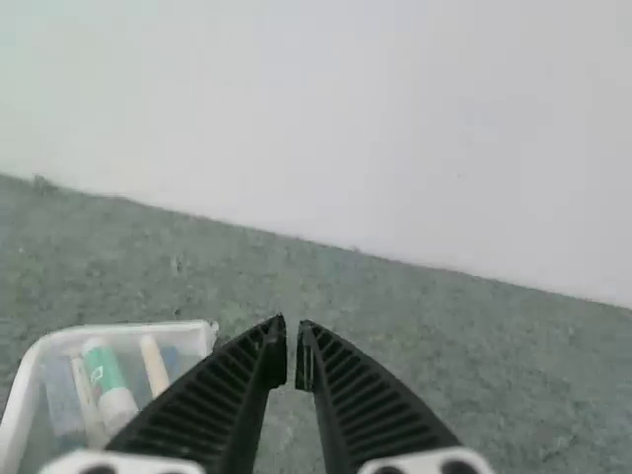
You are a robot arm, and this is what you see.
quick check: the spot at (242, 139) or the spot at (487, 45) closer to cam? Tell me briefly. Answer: the spot at (487, 45)
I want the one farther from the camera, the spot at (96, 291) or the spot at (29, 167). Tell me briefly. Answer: The spot at (29, 167), I'd say.
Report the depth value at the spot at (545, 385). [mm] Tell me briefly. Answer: Maybe 371 mm.
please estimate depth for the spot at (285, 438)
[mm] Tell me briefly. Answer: Around 292 mm.
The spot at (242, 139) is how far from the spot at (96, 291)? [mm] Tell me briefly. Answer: Around 225 mm, point to point.
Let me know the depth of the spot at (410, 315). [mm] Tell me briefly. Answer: The depth is 437 mm.
